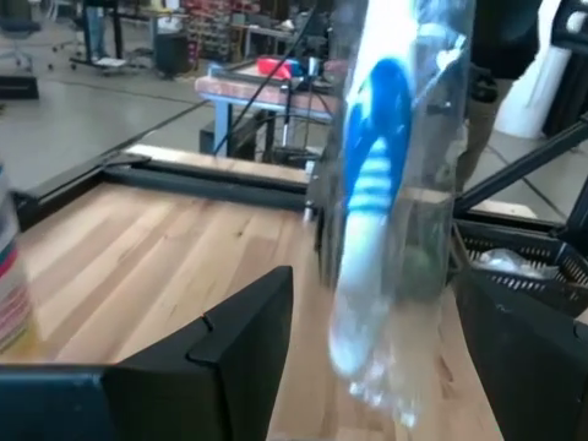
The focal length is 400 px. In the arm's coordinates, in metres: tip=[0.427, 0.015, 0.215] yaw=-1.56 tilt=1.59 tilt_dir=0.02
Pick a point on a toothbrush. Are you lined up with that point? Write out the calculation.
Toothbrush: at (377, 123)
Going straight down, the gripper lands at: (377, 292)
Error right in the image ≈ -0.009 m
Error up in the image ≈ -0.008 m (measured in the arm's xy plane; from this camera angle, the point appears above the landing spot)
Image right, in the arm's axes = (cos(yaw), sin(yaw)) = (cos(-1.56), sin(-1.56)) = (0.011, -1.000)
Image up, in the arm's axes = (-sin(yaw), cos(yaw)) = (1.000, 0.011)
Move = error right · image right + error up · image up = -0.009 · (0.011, -1.000) + (-0.008) · (1.000, 0.011) = (-0.008, 0.009) m
Goal = tip + move = (0.427, 0.015) + (-0.008, 0.009) = (0.419, 0.024) m
Distance to move = √((-0.008)² + 0.009²) = 0.012 m
Lined up (within 0.02 m)? 0.012 < 0.02, so yes
